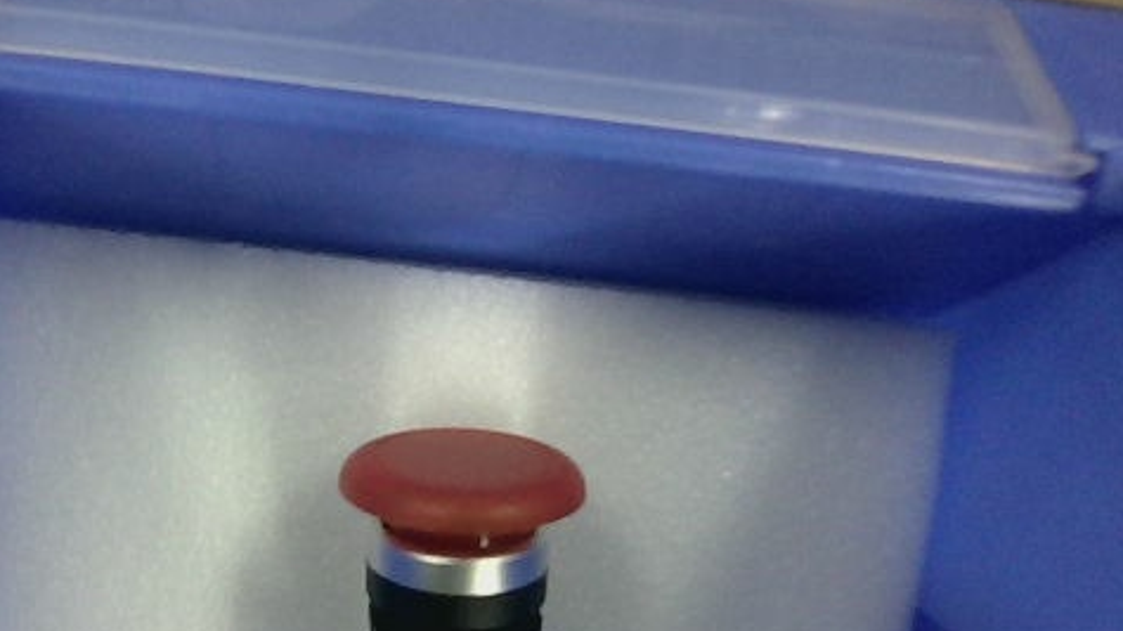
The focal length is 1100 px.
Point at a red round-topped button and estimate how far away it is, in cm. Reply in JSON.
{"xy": [452, 490], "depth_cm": 16.4}
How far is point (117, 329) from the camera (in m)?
0.188
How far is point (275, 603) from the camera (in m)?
0.201
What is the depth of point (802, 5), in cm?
16.1
